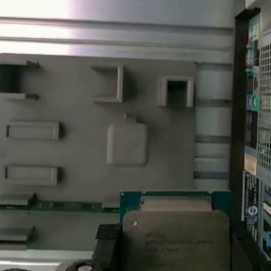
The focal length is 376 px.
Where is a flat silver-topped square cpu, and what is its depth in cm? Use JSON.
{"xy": [175, 254], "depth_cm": 14.7}
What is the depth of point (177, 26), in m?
0.414
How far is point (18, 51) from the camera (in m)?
0.407
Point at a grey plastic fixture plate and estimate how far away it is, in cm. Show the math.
Pixel: (41, 183)
Edges: (88, 250), (95, 58)
Size in the image = √((95 - 88)² + (250 - 58)²) = 192 px
True size ≈ 20.5 cm
Distance = focal length × true size / size in the image = 376 × 20.5 / 192 = 40.1 cm
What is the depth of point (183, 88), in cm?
39.1
